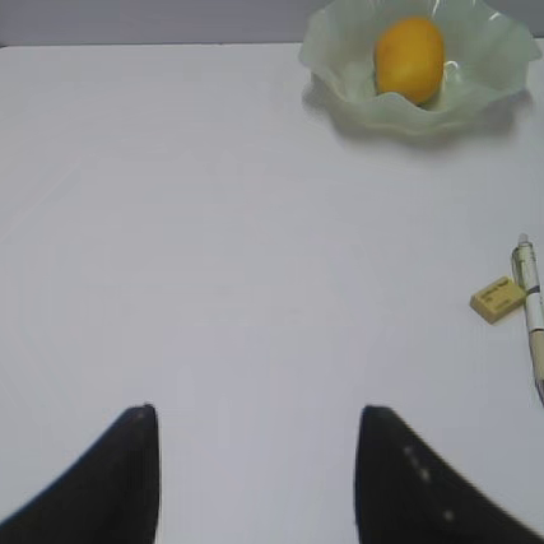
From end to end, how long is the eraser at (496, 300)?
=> approximately 3.4 centimetres
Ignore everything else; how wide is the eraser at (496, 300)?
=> approximately 2.3 centimetres
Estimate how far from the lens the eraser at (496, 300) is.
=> approximately 42.8 centimetres
